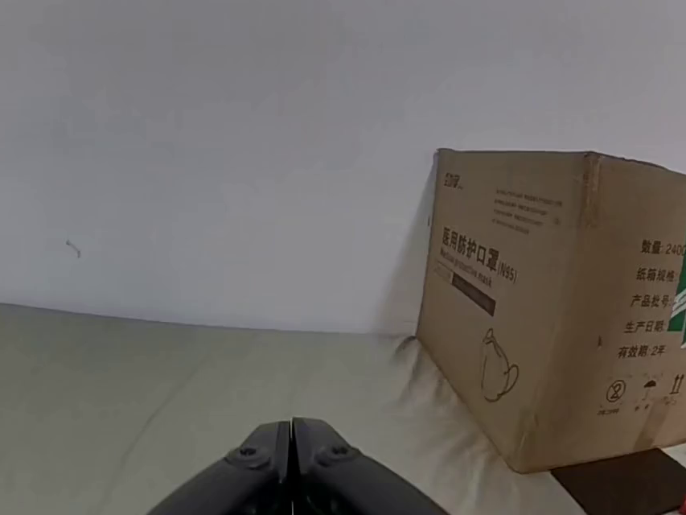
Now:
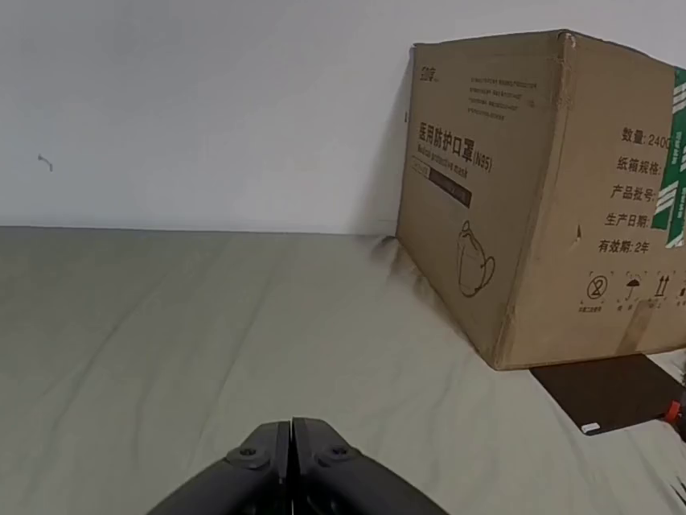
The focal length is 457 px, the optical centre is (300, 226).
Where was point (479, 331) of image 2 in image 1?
[502, 435]
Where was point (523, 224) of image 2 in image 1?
[547, 336]
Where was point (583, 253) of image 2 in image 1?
[603, 359]
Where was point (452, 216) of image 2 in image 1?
[475, 323]
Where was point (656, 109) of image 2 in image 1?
[673, 219]
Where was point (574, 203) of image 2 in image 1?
[595, 315]
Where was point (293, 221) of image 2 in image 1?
[316, 320]
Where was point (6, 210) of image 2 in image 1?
[31, 289]
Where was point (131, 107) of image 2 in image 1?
[163, 201]
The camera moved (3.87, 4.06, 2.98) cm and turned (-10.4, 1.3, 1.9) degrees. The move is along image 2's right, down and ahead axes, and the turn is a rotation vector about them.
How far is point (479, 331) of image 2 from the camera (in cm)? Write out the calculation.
In image 1: (502, 435)
Lens distortion: too large to triangulate
Depth by eye: about 69.1 cm
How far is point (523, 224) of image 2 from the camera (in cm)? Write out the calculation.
In image 1: (547, 336)
Lens distortion: too large to triangulate
Depth by eye: about 59.0 cm
